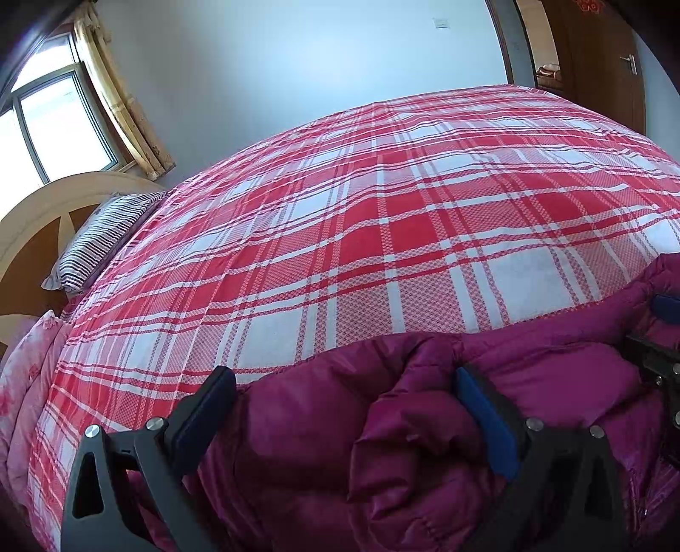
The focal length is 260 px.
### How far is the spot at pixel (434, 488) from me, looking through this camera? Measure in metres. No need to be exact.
approximately 0.07 metres

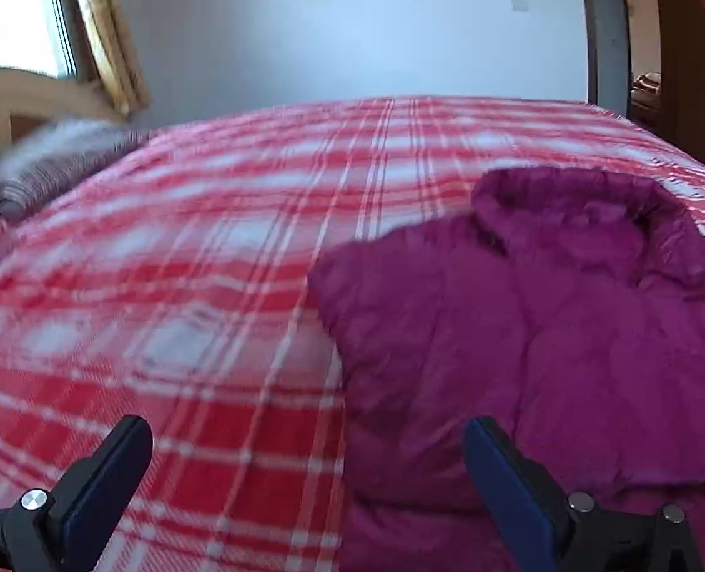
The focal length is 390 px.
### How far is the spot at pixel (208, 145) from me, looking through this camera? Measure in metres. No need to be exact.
approximately 0.81 metres

